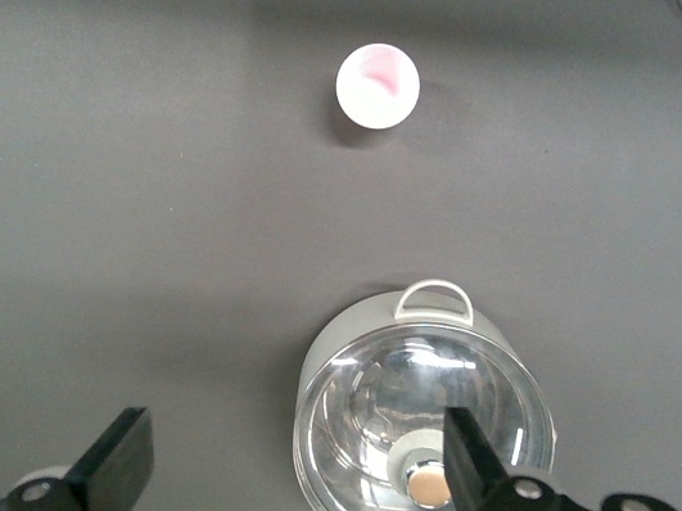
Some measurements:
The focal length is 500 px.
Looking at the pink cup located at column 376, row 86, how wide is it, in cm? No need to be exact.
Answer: Around 8 centimeters.
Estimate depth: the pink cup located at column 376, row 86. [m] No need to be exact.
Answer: Around 0.51 meters.
